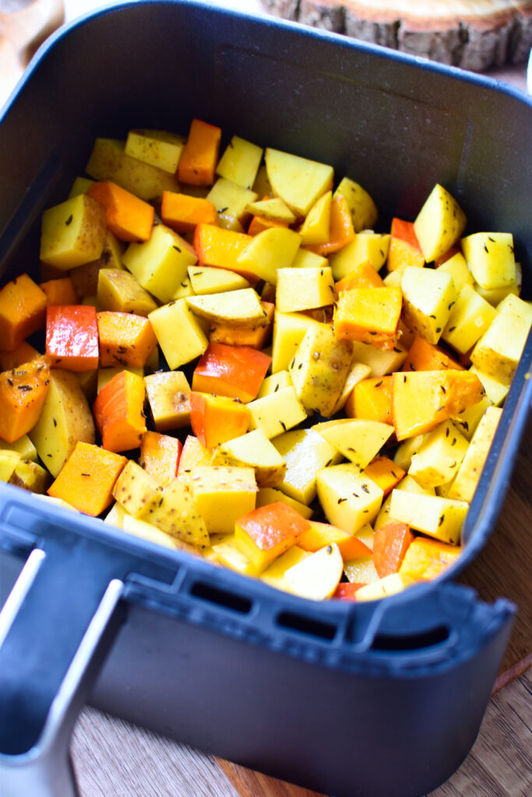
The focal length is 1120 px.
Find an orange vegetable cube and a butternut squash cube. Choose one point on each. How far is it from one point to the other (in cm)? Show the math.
Orange vegetable cube: pixel (431, 398), depth: about 42.9 cm
Butternut squash cube: pixel (430, 515), depth: about 40.7 cm
Offset across the image: about 4.2 cm
Depth offset = 42.9 - 40.7 = 2.2 cm
Distance = sqrt(offset across the image^2 + depth offset^2) = sqrt(4.2^2 + 2.2^2) = 4.7 cm
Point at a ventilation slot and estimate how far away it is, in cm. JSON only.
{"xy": [410, 640], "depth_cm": 32.9}
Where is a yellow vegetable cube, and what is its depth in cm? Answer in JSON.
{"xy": [160, 262], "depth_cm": 47.4}
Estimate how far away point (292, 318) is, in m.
0.465
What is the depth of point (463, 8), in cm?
54.1
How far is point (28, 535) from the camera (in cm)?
34.0
